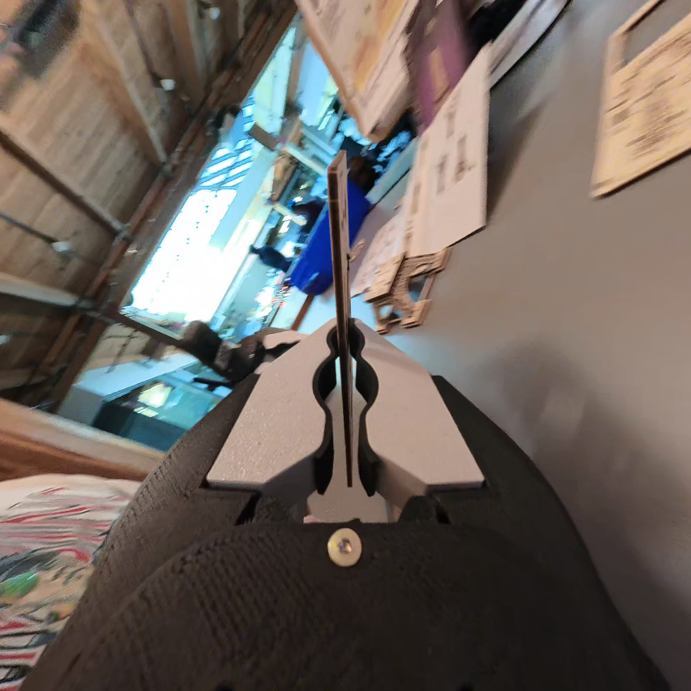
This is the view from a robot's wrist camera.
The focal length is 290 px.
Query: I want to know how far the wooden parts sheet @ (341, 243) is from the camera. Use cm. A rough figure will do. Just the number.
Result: 10
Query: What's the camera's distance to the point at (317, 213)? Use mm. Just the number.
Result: 4884
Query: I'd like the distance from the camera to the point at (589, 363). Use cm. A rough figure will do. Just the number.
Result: 12
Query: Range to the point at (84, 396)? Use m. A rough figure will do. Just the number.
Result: 4.50
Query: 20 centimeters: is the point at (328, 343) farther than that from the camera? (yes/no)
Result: No.
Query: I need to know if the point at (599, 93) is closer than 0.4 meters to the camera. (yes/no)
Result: Yes.
